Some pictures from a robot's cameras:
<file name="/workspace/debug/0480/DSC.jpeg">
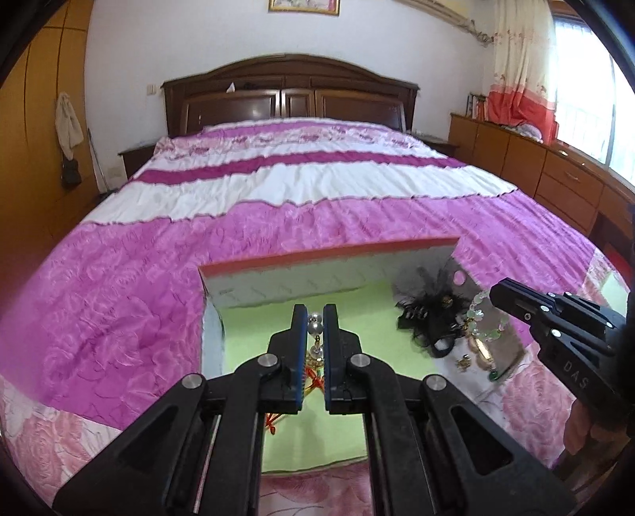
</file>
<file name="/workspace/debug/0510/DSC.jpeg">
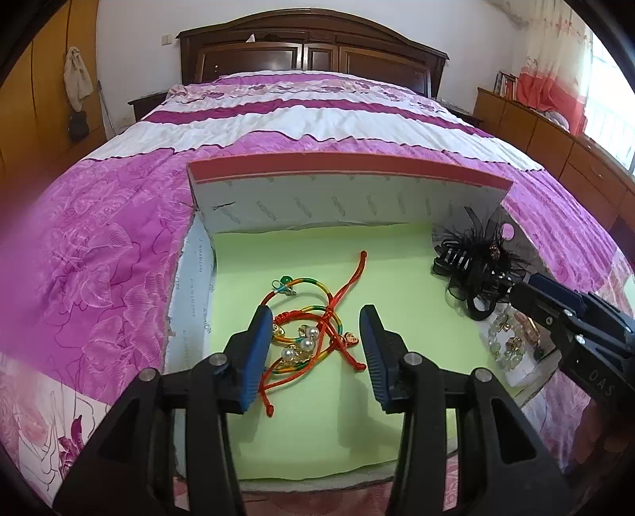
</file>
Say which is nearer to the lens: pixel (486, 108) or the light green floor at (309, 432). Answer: light green floor at (309, 432)
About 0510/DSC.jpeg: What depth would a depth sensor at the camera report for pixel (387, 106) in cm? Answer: 76.8
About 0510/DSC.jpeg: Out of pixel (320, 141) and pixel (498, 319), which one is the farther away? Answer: pixel (320, 141)
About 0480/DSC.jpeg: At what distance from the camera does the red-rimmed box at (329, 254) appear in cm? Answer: 21.6
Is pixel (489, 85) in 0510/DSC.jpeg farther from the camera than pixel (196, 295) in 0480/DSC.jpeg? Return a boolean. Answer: true
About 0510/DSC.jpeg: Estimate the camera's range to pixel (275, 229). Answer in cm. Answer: 18.1
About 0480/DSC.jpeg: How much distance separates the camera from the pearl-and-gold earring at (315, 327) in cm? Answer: 12.0
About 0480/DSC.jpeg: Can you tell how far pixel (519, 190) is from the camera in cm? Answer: 68.6
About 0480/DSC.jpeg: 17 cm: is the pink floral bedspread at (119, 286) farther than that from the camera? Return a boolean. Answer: true
